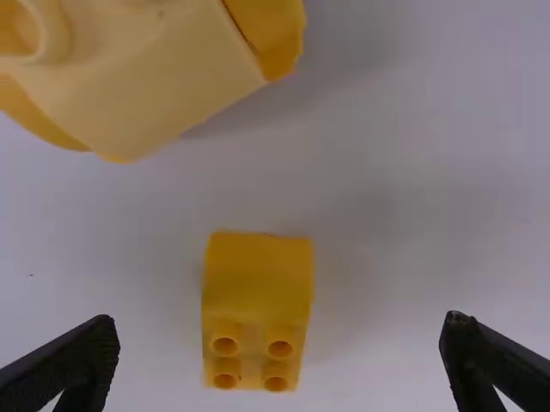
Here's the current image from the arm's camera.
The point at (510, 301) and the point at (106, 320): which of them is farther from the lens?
the point at (510, 301)
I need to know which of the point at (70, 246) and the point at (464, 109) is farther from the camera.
the point at (70, 246)
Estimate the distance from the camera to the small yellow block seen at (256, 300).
3.6 inches
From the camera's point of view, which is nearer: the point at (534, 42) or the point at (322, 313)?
the point at (534, 42)
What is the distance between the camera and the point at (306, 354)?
5.2 inches
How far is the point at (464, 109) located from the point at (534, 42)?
0.8 inches
